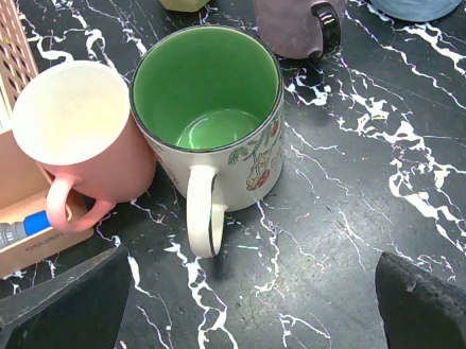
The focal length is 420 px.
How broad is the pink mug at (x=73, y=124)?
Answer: 0.067m
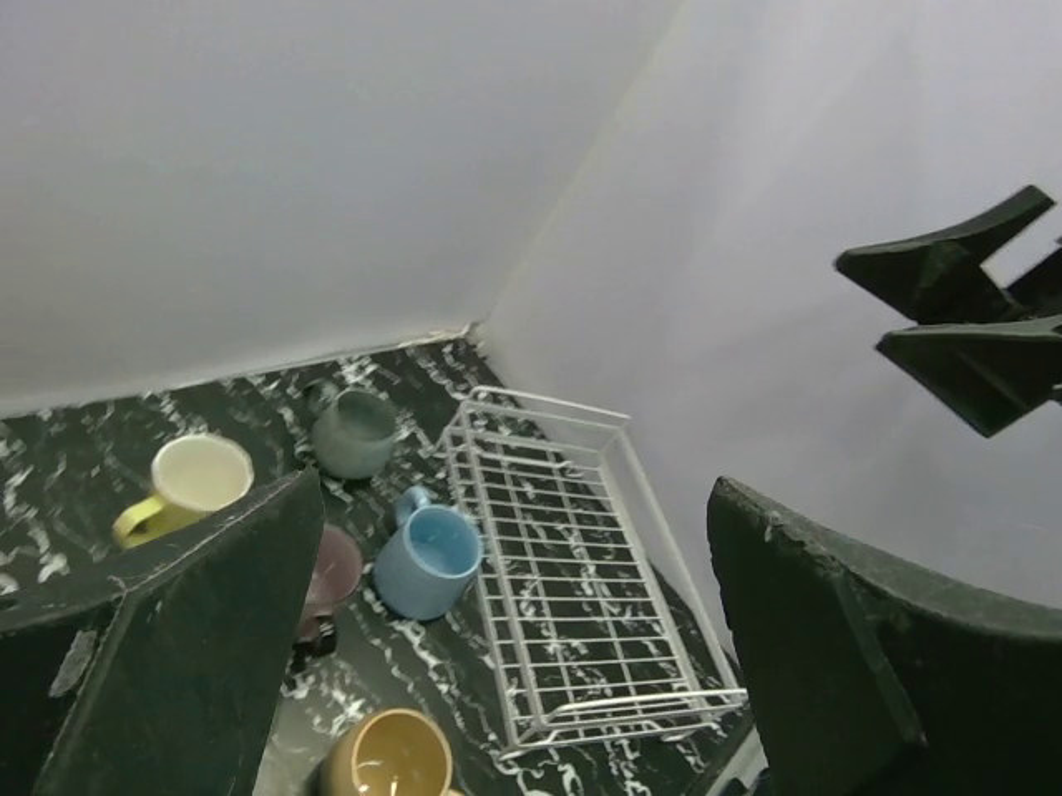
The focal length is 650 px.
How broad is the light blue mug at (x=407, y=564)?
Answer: 0.093m
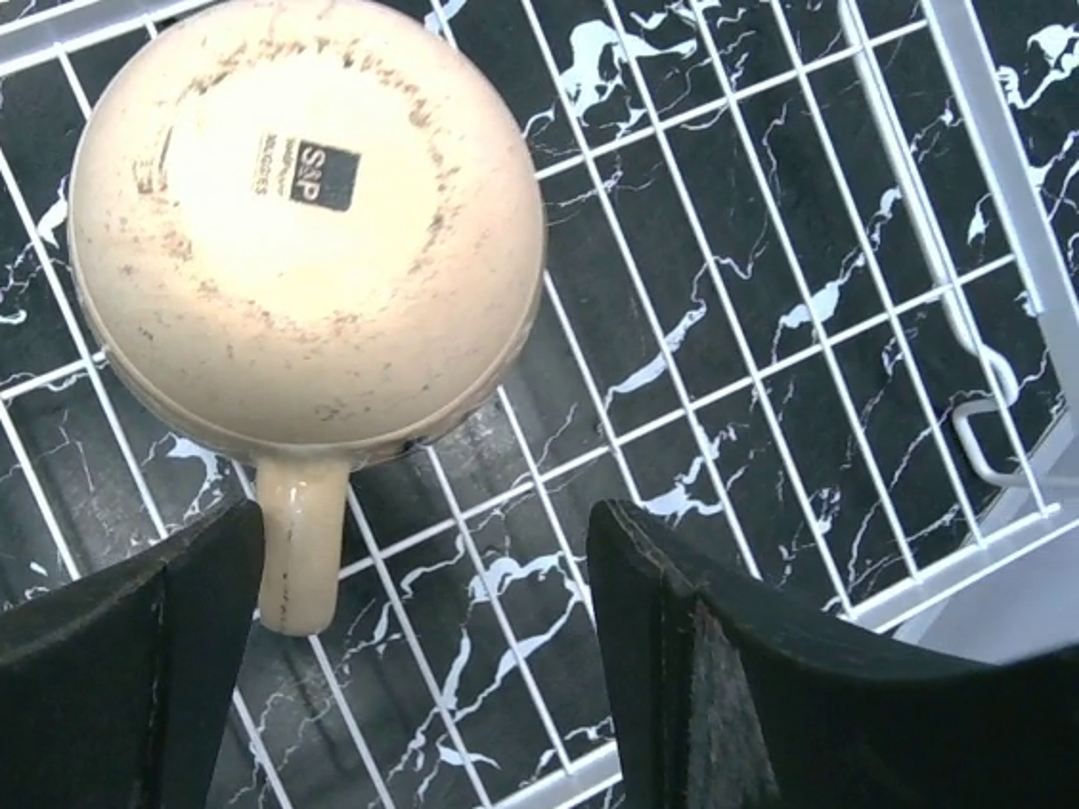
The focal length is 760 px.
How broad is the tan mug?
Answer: 0.089m
